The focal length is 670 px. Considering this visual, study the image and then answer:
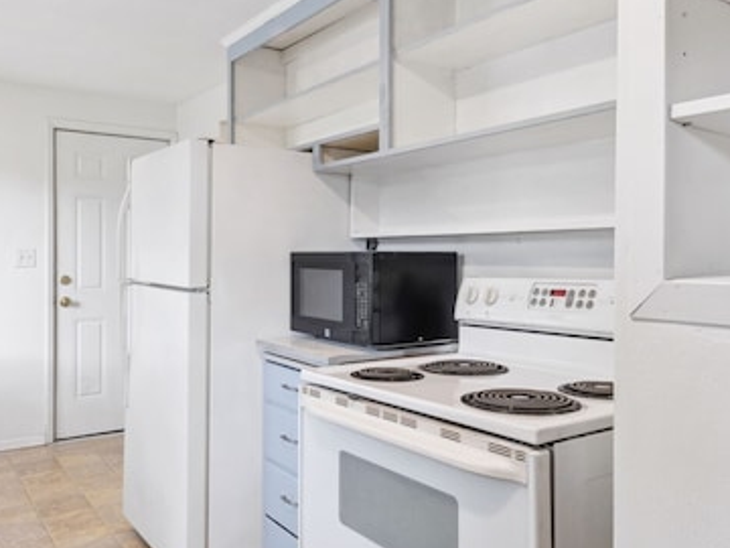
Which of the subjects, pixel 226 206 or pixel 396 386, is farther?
pixel 226 206

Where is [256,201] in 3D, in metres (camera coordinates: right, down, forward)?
(-0.41, -0.27, 2.49)

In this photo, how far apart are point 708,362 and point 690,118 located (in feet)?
1.20

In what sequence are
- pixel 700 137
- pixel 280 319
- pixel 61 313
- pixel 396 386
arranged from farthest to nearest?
pixel 61 313
pixel 280 319
pixel 396 386
pixel 700 137

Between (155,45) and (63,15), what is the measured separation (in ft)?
1.63

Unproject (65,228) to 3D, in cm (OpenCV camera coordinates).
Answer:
(-190, -29, 417)

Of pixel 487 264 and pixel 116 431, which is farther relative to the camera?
pixel 116 431

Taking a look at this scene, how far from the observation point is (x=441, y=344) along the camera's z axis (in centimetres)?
230

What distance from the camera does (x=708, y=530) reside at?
3.29 feet

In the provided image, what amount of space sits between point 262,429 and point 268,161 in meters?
1.01

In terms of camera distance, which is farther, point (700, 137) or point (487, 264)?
point (487, 264)

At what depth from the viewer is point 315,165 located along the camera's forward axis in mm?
2585

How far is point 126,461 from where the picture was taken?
9.59ft

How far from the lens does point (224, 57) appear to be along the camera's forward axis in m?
3.46

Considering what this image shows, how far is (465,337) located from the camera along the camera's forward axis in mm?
2150

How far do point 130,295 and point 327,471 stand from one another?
156 cm

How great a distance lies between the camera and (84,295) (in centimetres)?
424

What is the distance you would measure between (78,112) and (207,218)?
2.33 meters

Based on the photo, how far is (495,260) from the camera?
224cm

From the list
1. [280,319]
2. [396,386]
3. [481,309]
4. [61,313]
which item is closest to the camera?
[396,386]

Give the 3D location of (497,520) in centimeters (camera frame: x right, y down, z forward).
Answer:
(24, 45, 124)

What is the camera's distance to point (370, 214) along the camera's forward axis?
8.87 ft

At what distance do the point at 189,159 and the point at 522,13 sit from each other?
1229 millimetres
